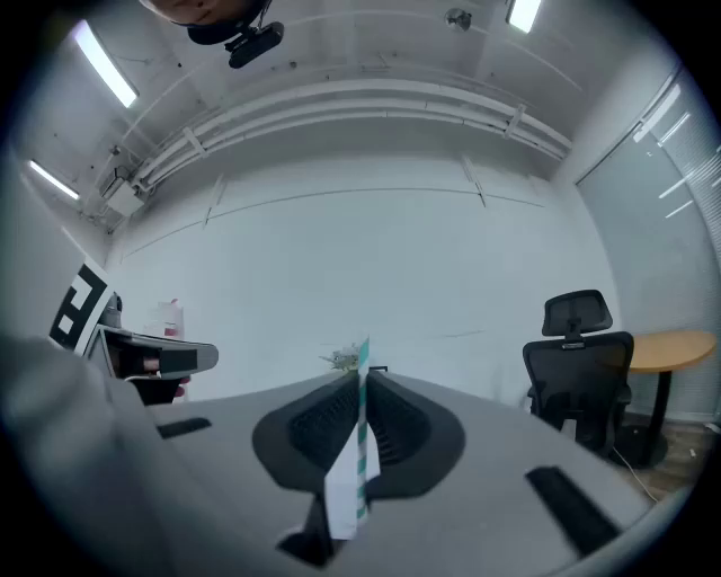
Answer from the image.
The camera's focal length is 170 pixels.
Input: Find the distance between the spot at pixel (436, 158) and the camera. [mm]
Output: 1398
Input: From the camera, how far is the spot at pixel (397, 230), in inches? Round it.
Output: 46
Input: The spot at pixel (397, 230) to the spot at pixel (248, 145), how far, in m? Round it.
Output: 2.22
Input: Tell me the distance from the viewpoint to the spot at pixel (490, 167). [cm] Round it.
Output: 139
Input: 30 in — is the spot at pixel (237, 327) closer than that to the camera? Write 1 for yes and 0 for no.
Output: 0
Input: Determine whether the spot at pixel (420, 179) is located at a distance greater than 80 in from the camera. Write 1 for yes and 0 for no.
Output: 0
